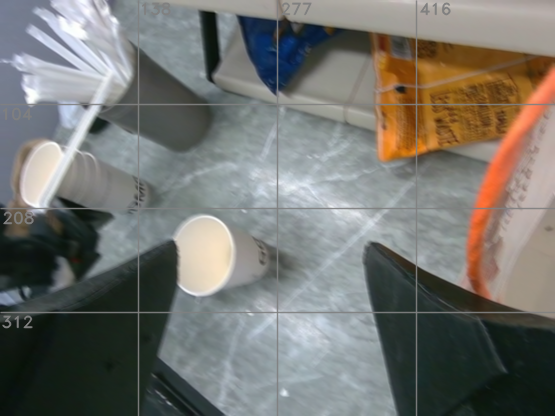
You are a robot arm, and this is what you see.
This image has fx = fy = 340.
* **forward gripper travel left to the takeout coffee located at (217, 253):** 13.8 centimetres.
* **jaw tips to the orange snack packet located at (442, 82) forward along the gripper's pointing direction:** 24.8 centimetres.
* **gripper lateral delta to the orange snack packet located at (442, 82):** 17.1 centimetres to the right.
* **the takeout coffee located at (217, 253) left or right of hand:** Left.
